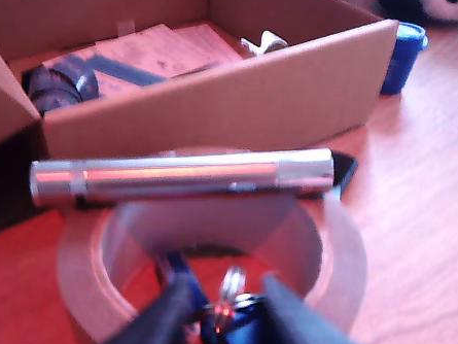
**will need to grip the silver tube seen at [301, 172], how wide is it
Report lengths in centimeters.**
approx. 1.5 centimeters

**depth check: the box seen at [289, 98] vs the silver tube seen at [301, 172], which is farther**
the box

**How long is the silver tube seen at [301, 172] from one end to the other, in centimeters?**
approx. 10.8 centimeters

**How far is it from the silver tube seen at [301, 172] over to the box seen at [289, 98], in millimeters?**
approx. 90 millimeters

